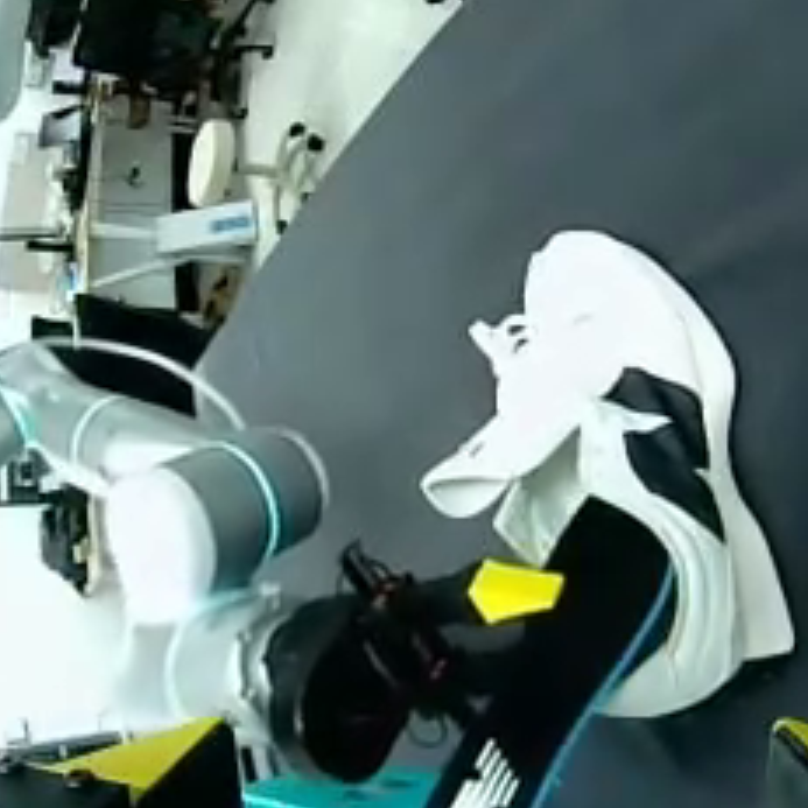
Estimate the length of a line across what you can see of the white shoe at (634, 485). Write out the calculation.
Actual span: about 24.1 cm
Endpoints: (499, 326), (775, 652)
Apparent span = sqrt((775 - 499)^2 + (652 - 326)^2) = 427 px
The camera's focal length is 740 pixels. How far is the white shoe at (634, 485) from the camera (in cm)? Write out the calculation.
Distance from the camera = focal length * actual span / apparent span = 740 * 24.1 / 427 = 41.8 cm
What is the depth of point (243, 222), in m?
2.895
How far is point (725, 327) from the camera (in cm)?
40.8
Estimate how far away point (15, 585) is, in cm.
257.5
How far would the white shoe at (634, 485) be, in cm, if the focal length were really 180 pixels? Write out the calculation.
Distance from the camera = focal length * actual span / apparent span = 180 * 24.1 / 427 = 10.2 cm
